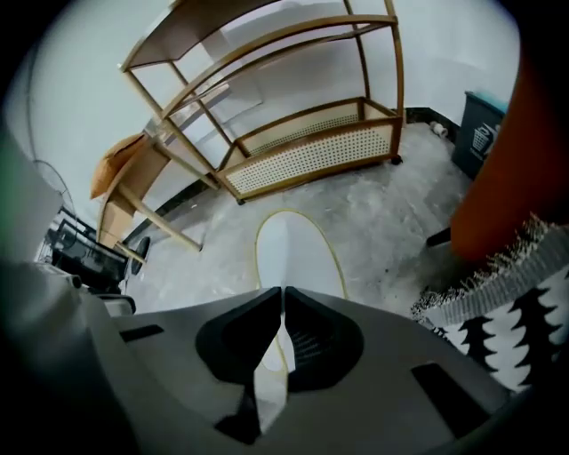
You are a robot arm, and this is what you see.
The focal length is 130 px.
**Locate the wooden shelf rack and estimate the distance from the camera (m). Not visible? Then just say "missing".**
307,147, 0.37 meters

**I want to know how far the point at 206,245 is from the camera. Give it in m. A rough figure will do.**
Around 0.57 meters

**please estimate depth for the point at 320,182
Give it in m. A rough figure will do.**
Around 0.49 meters

